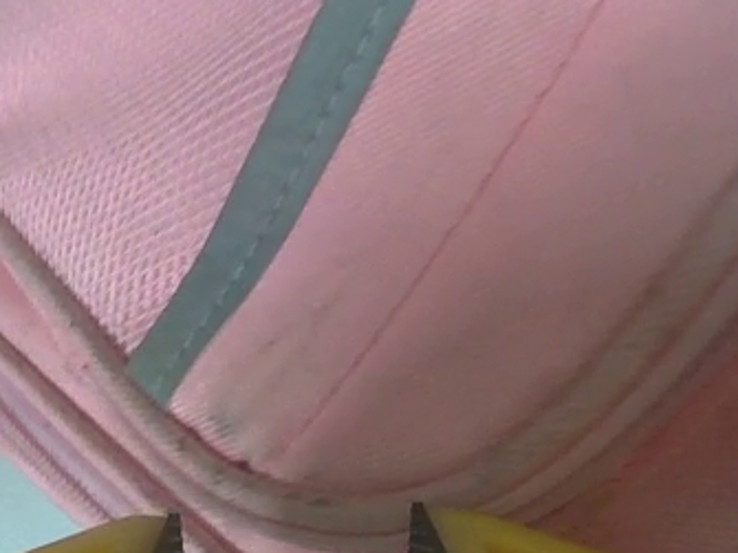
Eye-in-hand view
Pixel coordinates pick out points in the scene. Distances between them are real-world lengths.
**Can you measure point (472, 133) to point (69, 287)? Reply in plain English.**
The distance separating point (472, 133) and point (69, 287) is roughly 6.9 cm.

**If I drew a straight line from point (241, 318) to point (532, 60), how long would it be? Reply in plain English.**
distance from point (241, 318) to point (532, 60) is roughly 5.3 cm

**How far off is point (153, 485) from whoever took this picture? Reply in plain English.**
The estimated depth of point (153, 485) from the camera is 13.0 cm.

